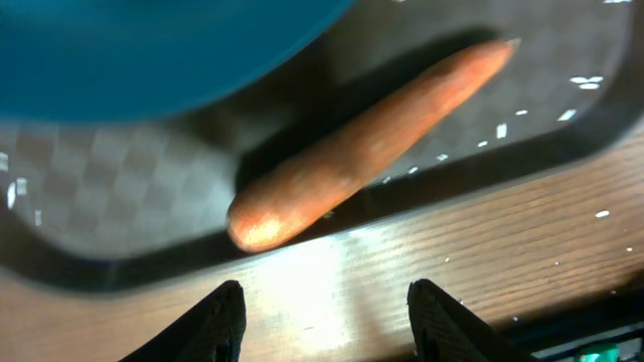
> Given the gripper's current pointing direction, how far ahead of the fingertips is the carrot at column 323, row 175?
About 0.038m along the axis.
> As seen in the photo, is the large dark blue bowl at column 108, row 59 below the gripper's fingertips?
No.
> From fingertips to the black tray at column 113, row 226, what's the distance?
Distance is 0.105m.
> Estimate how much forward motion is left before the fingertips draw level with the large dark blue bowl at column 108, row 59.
Something like 0.052m.
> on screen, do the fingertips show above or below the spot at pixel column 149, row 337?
In the camera image, the fingertips are above the spot at pixel column 149, row 337.
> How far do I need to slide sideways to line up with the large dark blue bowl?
Maybe 0.076m left.
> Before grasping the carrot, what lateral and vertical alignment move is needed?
0.000m right and 0.021m up should do it.
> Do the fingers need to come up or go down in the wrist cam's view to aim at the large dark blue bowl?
Go up to aim at the large dark blue bowl.
